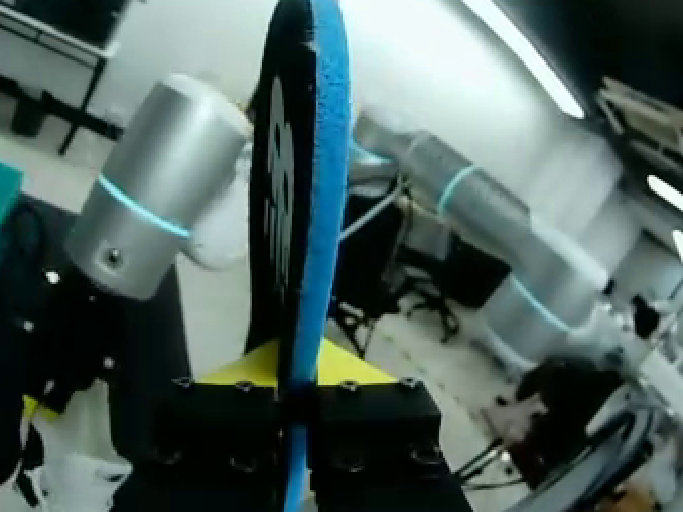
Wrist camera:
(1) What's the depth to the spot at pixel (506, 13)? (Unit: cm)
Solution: ~285.4 centimetres
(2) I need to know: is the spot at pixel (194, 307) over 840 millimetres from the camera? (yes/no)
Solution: yes
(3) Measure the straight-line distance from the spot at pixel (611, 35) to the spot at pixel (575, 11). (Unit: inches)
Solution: ~18.3 inches
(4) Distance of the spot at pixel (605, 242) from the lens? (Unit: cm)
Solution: ~590.1 centimetres
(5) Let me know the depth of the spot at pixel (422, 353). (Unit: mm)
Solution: ~3109 millimetres
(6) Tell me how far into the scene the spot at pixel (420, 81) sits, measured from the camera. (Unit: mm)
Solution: ~3490 millimetres
